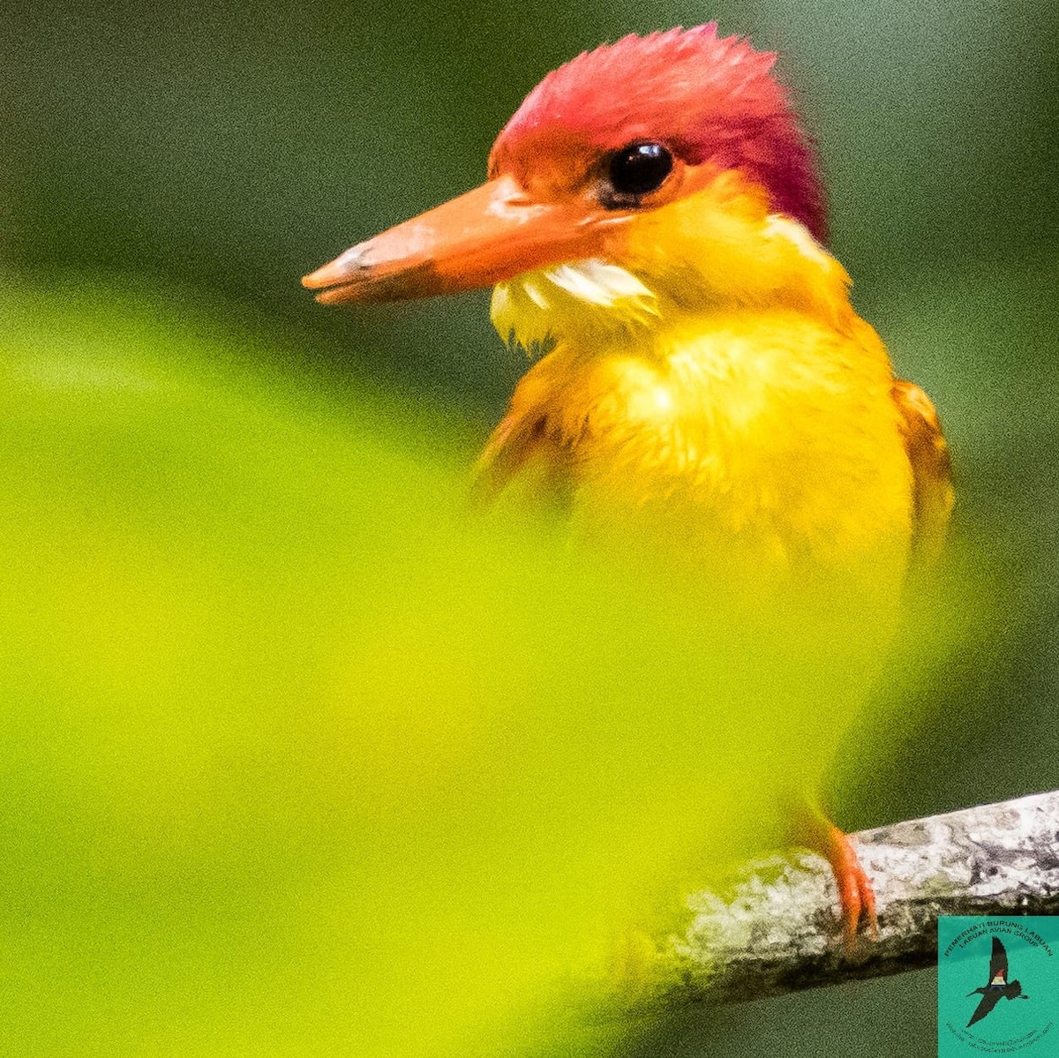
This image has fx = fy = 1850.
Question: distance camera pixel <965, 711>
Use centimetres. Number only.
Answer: 18.2

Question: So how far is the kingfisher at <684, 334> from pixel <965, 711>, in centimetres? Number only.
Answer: 4.7

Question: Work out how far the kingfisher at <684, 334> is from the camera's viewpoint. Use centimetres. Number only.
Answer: 18.7

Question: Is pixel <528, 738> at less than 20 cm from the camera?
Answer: Yes

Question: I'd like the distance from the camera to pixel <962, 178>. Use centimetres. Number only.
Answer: 18.1

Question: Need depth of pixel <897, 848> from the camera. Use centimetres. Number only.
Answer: 19.7

